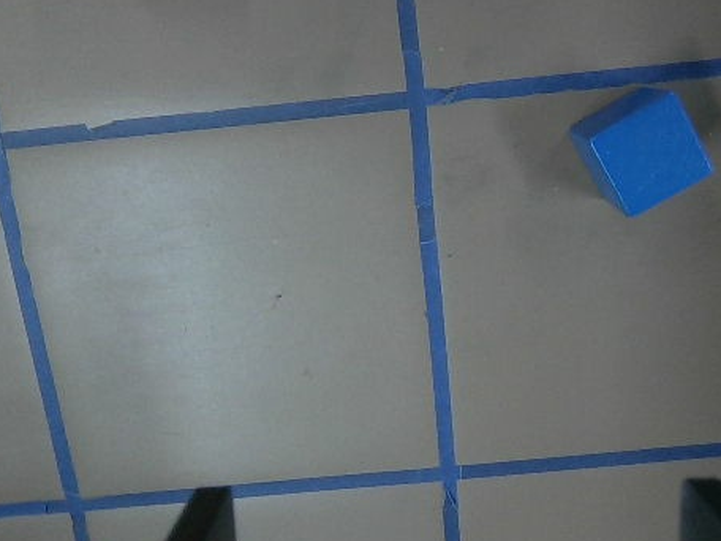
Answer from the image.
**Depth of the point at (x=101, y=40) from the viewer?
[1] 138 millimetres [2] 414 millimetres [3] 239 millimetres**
[2] 414 millimetres

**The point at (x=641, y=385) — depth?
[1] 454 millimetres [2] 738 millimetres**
[1] 454 millimetres

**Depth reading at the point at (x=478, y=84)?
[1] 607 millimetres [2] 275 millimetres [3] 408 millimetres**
[3] 408 millimetres

